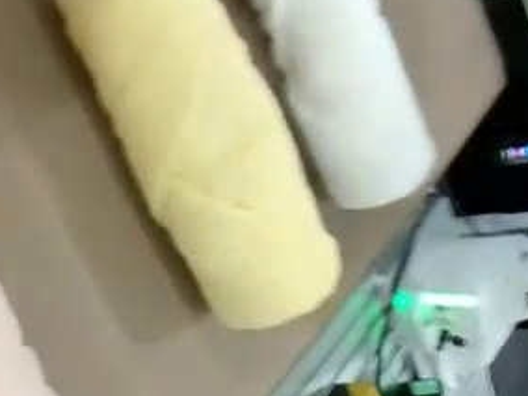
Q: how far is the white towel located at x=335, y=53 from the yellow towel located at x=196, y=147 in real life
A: 158 mm
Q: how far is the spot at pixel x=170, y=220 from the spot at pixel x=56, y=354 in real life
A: 93 mm
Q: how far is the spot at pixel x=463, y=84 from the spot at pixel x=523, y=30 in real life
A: 1002 mm
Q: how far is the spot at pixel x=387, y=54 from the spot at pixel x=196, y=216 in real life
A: 204 mm
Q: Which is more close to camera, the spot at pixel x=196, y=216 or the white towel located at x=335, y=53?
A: The spot at pixel x=196, y=216
